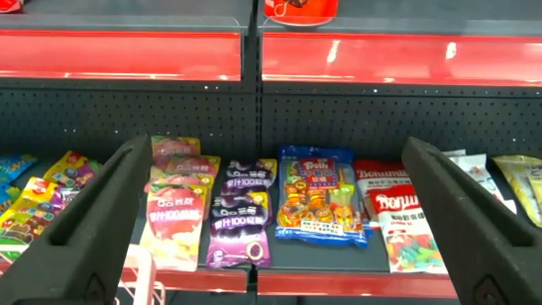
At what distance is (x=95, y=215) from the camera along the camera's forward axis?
8.4 cm

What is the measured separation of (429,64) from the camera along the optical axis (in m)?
0.273

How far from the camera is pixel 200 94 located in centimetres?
63.5

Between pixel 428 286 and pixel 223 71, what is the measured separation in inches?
20.46

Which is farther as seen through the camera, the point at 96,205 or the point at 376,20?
the point at 376,20

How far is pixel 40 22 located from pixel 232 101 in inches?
15.51

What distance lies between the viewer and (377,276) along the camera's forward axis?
1.794 feet

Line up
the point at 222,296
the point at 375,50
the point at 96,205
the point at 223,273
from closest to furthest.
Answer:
the point at 96,205 < the point at 375,50 < the point at 223,273 < the point at 222,296

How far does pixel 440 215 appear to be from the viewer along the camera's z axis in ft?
0.342

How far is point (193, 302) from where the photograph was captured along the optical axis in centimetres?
81.3

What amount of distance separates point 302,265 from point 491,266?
1.619 ft

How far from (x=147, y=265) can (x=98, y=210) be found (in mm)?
265

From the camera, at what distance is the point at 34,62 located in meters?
0.273

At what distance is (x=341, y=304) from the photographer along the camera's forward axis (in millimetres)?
865

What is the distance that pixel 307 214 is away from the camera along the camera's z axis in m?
0.589

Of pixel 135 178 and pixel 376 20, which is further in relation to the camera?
pixel 376 20

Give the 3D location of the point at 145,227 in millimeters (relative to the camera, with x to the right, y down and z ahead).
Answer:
(-230, 138, 574)

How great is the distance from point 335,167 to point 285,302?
1.349 feet

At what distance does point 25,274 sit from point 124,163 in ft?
0.145

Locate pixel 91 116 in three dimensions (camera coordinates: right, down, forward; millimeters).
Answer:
(-379, -76, 663)

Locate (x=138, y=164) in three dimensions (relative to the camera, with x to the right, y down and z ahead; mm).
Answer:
(-46, 4, 109)

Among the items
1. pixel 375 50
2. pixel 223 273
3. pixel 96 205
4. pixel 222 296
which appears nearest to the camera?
pixel 96 205

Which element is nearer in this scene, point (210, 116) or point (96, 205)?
point (96, 205)
